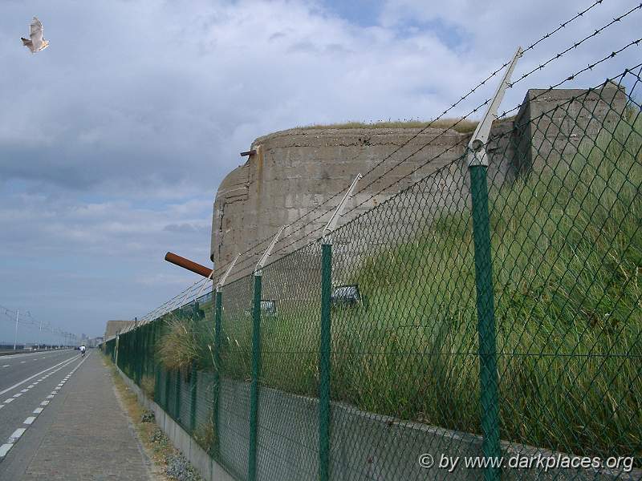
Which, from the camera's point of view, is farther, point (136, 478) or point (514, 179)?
point (136, 478)

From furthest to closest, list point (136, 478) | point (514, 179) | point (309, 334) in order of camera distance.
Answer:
point (136, 478), point (309, 334), point (514, 179)

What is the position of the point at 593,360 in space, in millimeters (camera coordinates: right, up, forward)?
(1154, -508, 2783)

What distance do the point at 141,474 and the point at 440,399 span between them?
662 centimetres

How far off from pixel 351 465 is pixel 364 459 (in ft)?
0.67

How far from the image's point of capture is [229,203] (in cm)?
1845

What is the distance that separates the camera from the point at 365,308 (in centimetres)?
427

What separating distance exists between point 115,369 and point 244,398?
34312mm

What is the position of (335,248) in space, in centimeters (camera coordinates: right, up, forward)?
(11, -6, 504)

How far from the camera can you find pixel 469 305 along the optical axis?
379 centimetres

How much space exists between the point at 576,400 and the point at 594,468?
0.44m

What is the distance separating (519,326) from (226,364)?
4651mm

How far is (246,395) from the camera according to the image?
21.0 feet

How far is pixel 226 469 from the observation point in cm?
693

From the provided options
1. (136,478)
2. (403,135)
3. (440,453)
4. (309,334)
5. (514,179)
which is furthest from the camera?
(403,135)

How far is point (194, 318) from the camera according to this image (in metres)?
9.99

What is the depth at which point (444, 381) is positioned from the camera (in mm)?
3332

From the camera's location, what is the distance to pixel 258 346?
612cm

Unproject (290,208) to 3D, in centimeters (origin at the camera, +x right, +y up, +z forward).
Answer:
(-77, 84, 1691)

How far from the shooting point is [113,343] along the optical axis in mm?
57531

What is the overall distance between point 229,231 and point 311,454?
1411cm

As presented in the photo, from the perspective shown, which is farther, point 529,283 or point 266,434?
point 266,434
